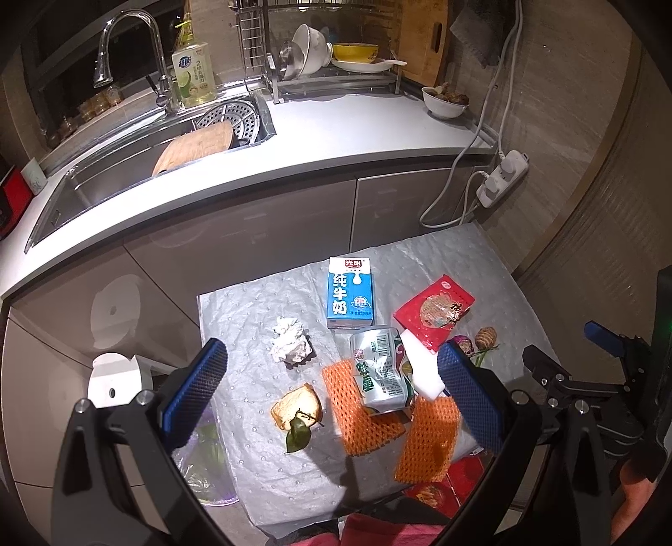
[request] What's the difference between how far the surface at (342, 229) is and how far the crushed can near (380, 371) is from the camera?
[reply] about 9.5 inches
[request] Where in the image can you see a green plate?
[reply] not in the image
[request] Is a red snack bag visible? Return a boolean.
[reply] true
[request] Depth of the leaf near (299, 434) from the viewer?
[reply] about 11.3 inches
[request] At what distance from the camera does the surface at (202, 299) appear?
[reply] about 16.2 inches
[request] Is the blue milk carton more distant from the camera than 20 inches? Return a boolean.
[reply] false
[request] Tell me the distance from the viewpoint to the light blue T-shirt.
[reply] no light blue T-shirt in view
